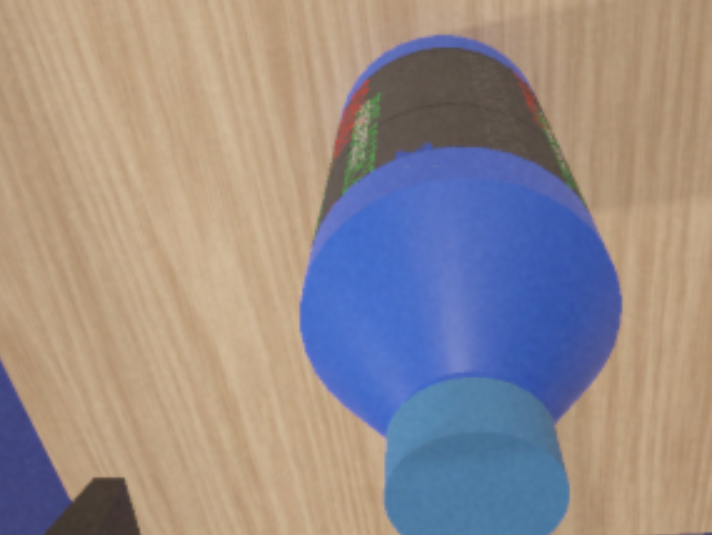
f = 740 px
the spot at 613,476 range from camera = 33.2 centimeters
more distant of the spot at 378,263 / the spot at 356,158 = The spot at 356,158
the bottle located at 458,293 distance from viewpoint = 13.2 centimeters
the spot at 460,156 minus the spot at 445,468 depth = 3.8 centimeters
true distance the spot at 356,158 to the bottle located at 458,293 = 5.6 centimeters
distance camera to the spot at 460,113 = 17.4 centimeters
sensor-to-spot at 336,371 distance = 15.1 centimeters
